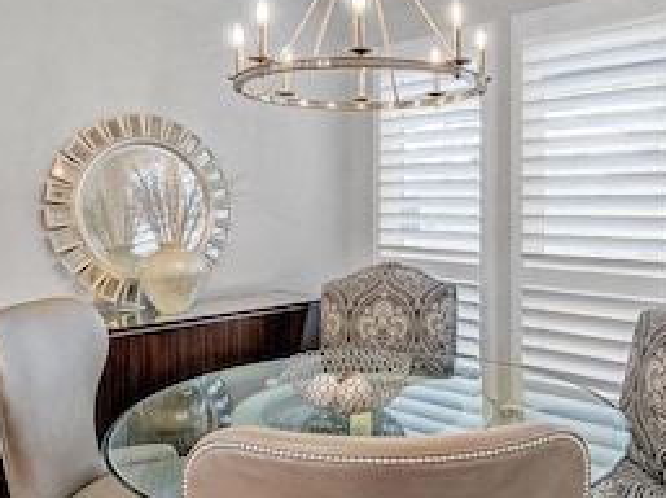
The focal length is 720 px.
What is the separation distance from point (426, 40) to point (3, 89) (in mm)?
2270

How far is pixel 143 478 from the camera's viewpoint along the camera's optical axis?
6.44 ft

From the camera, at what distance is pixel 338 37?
4.67 metres

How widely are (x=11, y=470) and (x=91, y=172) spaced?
1.69 m

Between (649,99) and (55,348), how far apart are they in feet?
8.59

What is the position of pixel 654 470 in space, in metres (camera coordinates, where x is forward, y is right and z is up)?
(2.30, 1.04, -0.70)

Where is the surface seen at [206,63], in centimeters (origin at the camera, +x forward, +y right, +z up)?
(391, -67, 101)

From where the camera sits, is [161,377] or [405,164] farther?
[405,164]

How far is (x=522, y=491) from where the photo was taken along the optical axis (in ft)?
3.40

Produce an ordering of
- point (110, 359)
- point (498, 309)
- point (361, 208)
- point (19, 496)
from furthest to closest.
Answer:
point (361, 208), point (498, 309), point (110, 359), point (19, 496)

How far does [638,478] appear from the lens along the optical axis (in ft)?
7.51

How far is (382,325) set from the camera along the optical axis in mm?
3349

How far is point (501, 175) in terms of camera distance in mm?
3785

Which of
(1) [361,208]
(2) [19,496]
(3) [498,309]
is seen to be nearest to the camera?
(2) [19,496]

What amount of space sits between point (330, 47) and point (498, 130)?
1.42 meters

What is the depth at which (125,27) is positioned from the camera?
3.61 meters

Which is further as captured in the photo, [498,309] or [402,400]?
[498,309]

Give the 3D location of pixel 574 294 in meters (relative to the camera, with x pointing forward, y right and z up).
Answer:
(3.46, 1.18, -0.21)

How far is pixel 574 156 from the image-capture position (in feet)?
11.3

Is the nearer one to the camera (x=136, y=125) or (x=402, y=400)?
(x=402, y=400)

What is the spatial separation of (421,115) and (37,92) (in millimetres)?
2044

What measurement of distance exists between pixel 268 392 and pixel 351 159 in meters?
2.39

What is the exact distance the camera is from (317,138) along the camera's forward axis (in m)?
4.47
